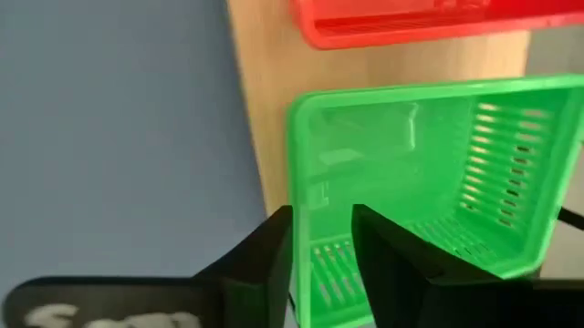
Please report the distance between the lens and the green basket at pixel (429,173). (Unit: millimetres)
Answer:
203 millimetres
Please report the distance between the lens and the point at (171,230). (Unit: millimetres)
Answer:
214 millimetres
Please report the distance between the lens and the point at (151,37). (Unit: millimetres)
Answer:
170 millimetres
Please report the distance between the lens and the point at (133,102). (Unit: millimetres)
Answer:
178 millimetres
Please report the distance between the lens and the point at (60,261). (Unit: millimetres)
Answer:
197 millimetres
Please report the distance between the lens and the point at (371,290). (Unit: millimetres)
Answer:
86 millimetres
